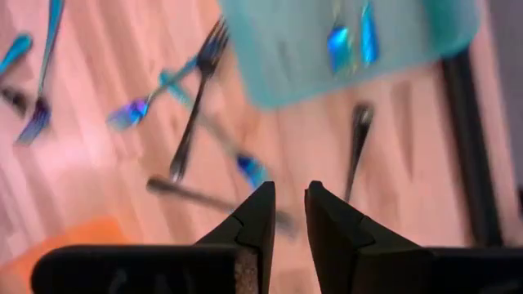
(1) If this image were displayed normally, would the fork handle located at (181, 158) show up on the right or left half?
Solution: Left.
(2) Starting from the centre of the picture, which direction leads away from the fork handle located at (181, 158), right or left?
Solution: Right.
